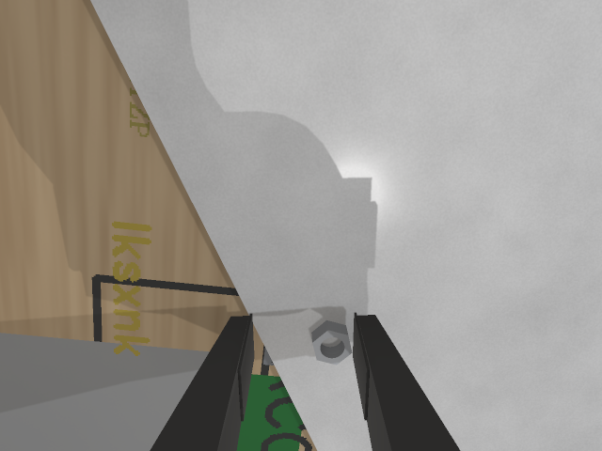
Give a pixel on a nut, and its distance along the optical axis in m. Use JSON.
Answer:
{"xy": [335, 350], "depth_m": 0.159}

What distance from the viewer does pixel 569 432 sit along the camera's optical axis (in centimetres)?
17.8

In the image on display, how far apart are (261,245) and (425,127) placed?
6.5 centimetres

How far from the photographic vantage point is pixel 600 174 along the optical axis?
143 millimetres

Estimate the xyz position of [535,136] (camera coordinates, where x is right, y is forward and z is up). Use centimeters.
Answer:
(7.4, 13.8, 2.8)

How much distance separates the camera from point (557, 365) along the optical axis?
0.167 meters

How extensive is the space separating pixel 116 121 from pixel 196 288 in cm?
6.1

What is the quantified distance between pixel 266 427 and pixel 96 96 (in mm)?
137

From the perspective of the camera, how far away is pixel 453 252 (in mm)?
150

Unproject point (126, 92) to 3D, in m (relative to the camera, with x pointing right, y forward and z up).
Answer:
(-0.053, 0.133, 0.040)

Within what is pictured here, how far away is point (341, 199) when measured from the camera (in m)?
0.143

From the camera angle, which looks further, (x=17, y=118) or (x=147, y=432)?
(x=147, y=432)

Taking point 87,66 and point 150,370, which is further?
point 150,370

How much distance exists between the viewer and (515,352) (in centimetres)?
16.4

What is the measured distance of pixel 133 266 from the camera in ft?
0.498

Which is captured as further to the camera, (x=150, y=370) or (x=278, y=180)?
(x=150, y=370)

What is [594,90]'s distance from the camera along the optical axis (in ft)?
0.440

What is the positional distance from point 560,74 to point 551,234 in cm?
5.2
